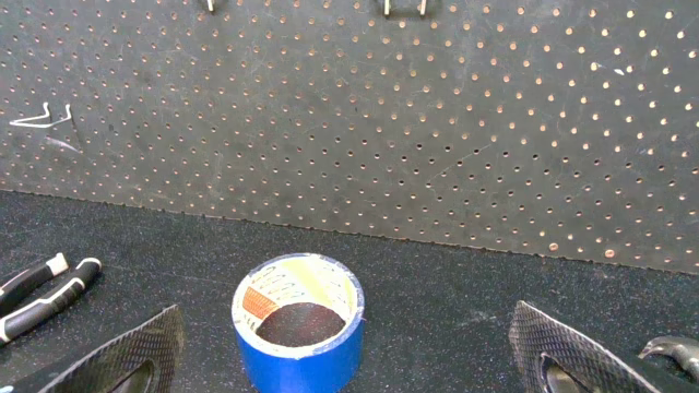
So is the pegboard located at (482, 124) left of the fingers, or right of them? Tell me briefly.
That's right.
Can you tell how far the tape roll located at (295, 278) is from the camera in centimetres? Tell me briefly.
Looks like 27.1 centimeters.
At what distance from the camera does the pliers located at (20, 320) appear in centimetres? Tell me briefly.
That's 26.6 centimeters.
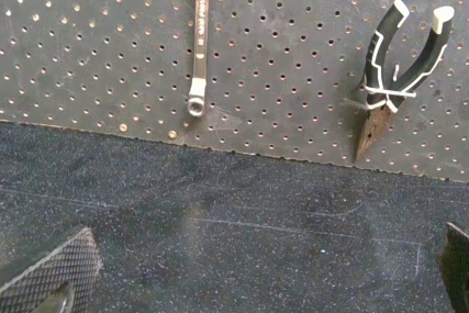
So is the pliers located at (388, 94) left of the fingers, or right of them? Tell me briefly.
That's right.
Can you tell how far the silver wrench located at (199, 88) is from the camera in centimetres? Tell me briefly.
Looks like 34.9 centimeters.
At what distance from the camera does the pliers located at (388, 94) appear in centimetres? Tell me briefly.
That's 31.4 centimeters.
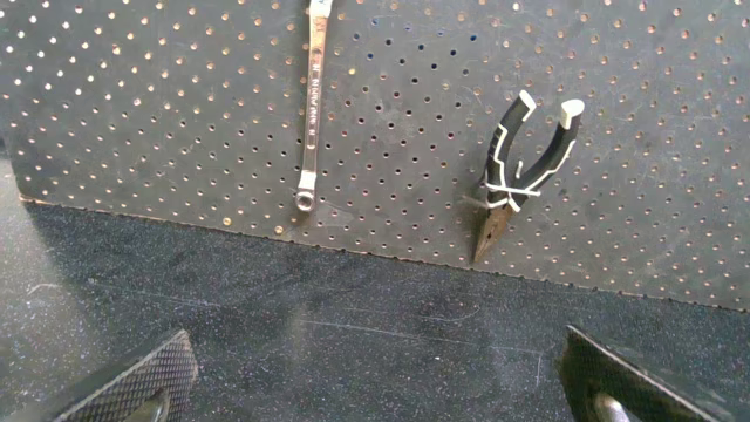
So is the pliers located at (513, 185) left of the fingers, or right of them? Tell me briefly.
That's right.
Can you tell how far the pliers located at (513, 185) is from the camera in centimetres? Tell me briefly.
Looks like 31.4 centimeters.
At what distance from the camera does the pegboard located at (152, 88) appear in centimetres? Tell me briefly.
That's 32.9 centimeters.
